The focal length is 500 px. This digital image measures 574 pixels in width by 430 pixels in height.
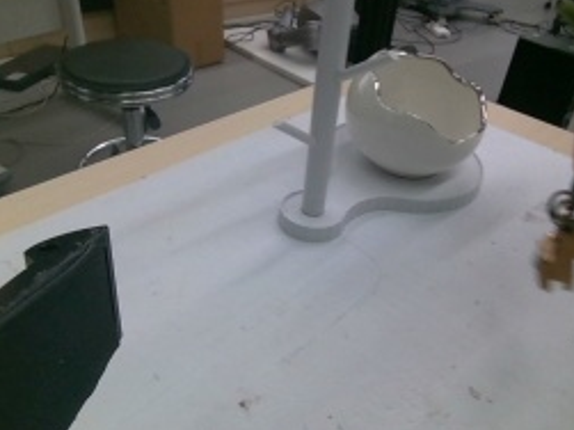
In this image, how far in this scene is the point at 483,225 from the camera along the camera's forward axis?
459 millimetres

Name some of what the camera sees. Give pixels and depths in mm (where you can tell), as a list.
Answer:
- white eggshell-shaped bowl (415, 108)
- white peg stand (330, 74): 355 mm
- small tan key charm (561, 257)

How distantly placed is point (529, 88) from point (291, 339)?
84.17 inches

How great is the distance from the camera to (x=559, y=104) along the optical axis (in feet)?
6.67

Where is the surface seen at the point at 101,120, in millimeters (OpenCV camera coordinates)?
(-696, -356, 1888)

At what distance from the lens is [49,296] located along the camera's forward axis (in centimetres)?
6.7

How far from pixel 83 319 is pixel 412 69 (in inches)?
18.80

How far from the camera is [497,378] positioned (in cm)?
32.2

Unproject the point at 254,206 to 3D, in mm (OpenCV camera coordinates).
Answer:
(-29, -7, 457)

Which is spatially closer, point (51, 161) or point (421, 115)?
point (421, 115)

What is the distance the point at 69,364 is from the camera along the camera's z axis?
71 millimetres

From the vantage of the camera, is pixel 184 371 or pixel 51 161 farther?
pixel 51 161

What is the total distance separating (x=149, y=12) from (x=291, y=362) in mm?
2286

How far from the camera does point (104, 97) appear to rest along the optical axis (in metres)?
1.11

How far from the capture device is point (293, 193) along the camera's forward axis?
45.7 cm

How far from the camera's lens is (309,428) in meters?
0.29

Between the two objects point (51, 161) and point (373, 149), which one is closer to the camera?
point (373, 149)

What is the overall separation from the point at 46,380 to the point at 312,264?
13.34 inches
